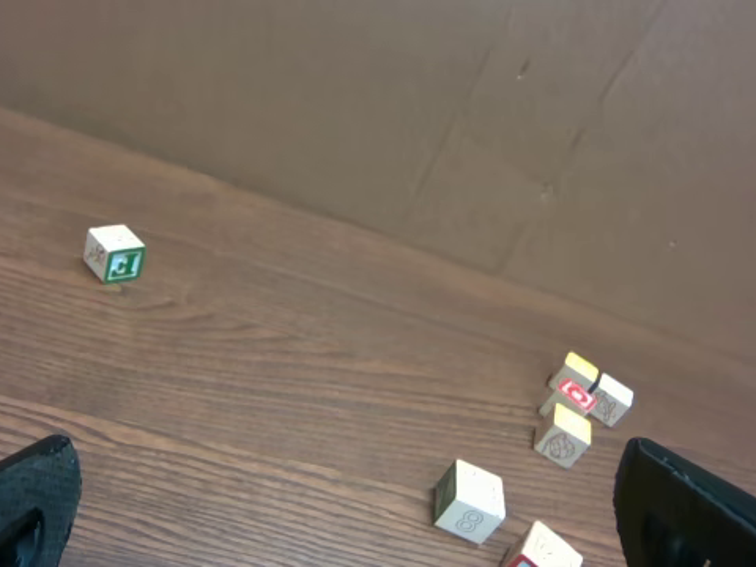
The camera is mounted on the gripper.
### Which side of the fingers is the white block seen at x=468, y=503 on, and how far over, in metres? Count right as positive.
0.072

